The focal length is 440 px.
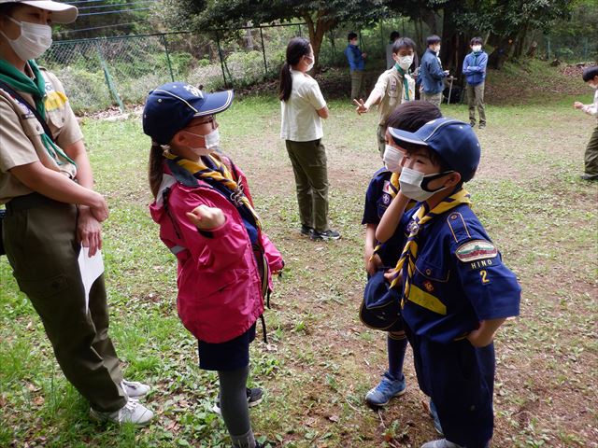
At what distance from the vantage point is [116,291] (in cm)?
391

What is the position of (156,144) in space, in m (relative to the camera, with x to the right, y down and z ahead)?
(-0.61, -0.34, 1.90)

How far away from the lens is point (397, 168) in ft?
7.08

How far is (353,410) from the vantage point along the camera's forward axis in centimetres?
263

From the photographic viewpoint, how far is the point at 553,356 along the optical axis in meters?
3.16

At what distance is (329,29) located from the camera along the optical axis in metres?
14.3

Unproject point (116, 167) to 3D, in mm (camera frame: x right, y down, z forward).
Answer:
(-3168, -980, 7707)

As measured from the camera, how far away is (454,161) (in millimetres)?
1710

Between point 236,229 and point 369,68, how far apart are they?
1624cm

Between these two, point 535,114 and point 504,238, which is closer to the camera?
point 504,238

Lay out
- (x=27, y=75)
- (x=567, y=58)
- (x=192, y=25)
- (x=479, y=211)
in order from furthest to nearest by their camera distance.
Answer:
1. (x=567, y=58)
2. (x=192, y=25)
3. (x=479, y=211)
4. (x=27, y=75)

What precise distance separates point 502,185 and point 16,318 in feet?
20.4

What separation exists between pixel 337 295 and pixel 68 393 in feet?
7.17

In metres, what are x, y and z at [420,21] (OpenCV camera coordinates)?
(4.03, -6.72, 14.70)

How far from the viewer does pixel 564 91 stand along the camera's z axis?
15281mm

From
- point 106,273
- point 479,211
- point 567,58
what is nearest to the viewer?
point 106,273

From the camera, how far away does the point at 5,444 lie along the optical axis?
235 centimetres

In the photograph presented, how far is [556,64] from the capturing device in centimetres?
2064

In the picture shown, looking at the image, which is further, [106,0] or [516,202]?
[106,0]

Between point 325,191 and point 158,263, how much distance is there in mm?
1888

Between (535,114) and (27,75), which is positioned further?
(535,114)

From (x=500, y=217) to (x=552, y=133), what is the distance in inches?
210

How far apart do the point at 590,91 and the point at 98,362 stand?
58.6 feet
